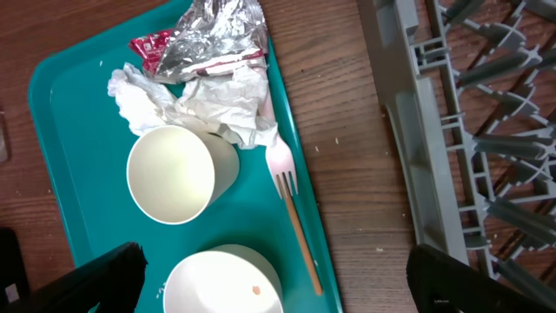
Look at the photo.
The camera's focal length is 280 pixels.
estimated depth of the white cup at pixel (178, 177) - 26.8cm
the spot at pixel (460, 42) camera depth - 23.8cm
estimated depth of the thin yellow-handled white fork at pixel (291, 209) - 27.6cm
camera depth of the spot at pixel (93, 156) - 33.3cm
